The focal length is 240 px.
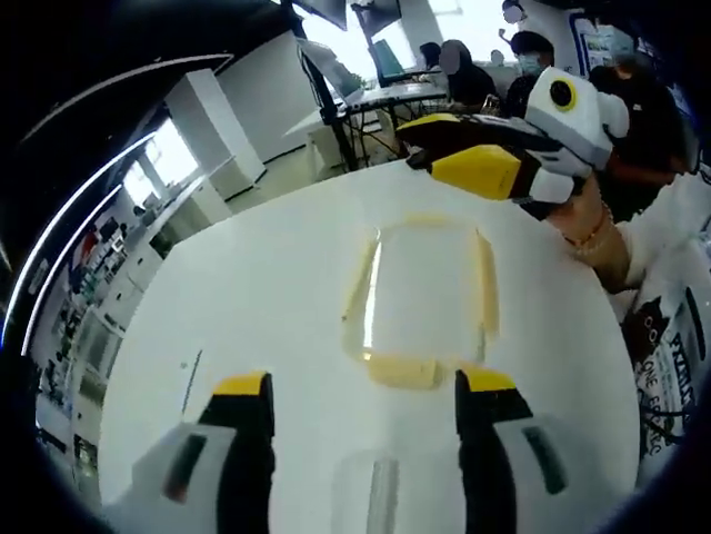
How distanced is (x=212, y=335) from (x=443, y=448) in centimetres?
36.4

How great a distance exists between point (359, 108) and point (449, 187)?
1.031 feet

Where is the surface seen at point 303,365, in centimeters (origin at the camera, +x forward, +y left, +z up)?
(23.6, 6.4, -10.9)

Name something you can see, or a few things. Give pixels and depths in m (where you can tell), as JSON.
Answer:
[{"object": "white table", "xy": [222, 312], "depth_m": 0.351}, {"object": "clear storage box", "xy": [428, 295]}]

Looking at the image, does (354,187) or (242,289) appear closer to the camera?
(242,289)

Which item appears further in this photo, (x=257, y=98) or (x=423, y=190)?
(x=257, y=98)

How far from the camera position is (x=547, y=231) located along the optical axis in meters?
0.240

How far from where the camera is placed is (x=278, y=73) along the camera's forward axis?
9.918 ft

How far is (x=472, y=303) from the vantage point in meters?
0.220

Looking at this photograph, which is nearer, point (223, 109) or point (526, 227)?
point (526, 227)

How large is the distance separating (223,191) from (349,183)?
404.1 cm

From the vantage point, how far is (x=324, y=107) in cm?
55.5

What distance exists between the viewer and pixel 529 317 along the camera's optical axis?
0.603 feet

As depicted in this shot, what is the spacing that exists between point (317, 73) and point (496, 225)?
57.5cm

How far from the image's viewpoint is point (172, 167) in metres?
3.511

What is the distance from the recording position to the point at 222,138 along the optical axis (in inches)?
116.56

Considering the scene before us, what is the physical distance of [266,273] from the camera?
1.247ft

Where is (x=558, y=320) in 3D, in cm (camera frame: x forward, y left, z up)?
(16.7, -19.4, -5.4)
